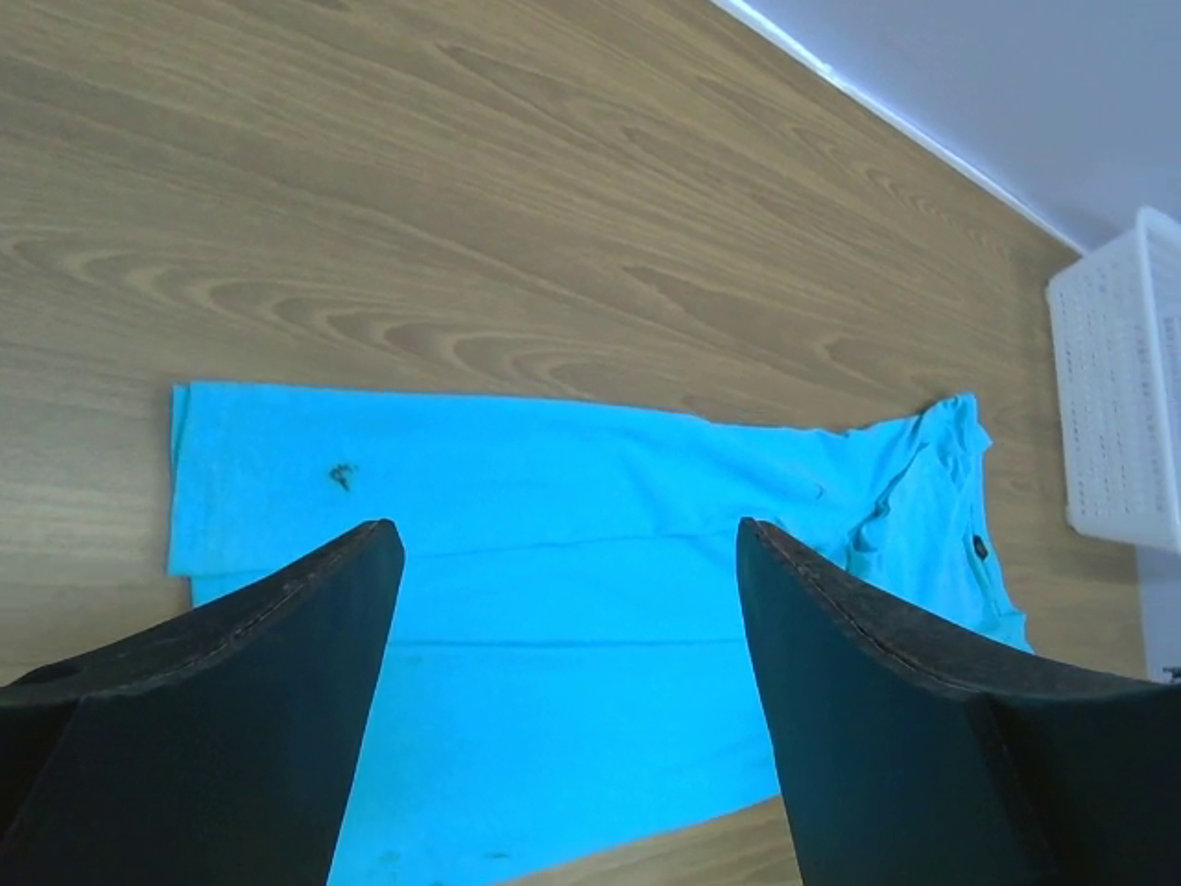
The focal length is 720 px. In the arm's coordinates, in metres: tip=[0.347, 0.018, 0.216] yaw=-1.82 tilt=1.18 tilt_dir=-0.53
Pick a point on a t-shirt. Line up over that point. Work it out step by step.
T-shirt: at (591, 573)
Where the gripper would land: (324, 573)
Error right in the image ≈ 0.142 m
Error up in the image ≈ 0.003 m
Image right, in the arm's axes = (cos(yaw), sin(yaw)) = (cos(-1.82), sin(-1.82)) = (-0.247, -0.969)
Image up, in the arm's axes = (-sin(yaw), cos(yaw)) = (0.969, -0.247)
Move = error right * image right + error up * image up = 0.142 * (-0.247, -0.969) + 0.003 * (0.969, -0.247) = (-0.032, -0.138) m
Goal = tip + move = (0.347, 0.018) + (-0.032, -0.138) = (0.315, -0.120) m
Distance to move = sqrt((-0.032)^2 + (-0.138)^2) = 0.142 m
Lined up to begin with (within 0.02 m)? 0.142 >= 0.02, so no
